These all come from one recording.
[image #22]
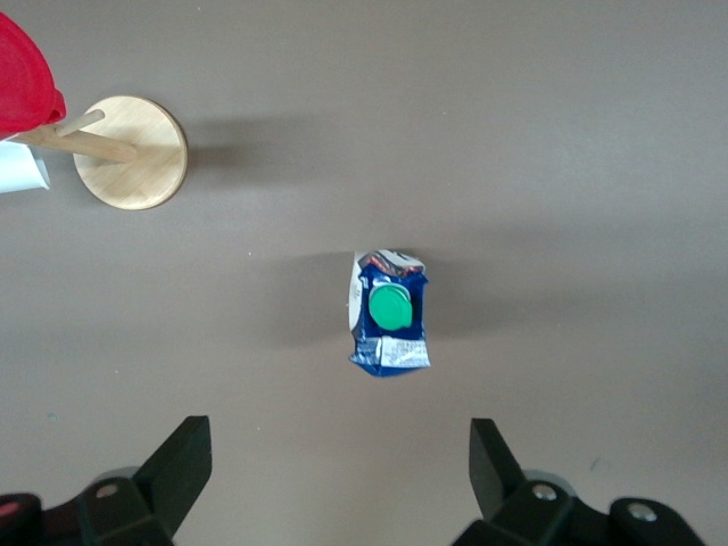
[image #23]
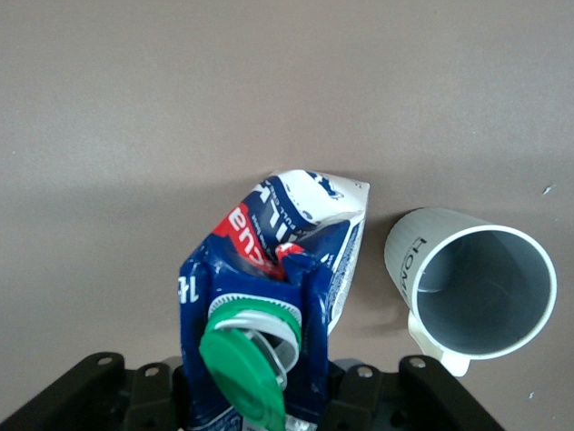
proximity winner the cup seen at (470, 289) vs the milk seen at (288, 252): the milk
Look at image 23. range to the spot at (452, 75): 10.7 inches
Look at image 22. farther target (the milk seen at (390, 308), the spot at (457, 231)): the spot at (457, 231)
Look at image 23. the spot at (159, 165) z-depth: 11.8 inches
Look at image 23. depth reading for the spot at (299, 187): 6.5 inches
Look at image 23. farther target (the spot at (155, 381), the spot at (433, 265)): the spot at (433, 265)
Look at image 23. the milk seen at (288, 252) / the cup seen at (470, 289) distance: 8.2 inches
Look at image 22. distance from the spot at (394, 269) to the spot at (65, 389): 18.5 inches
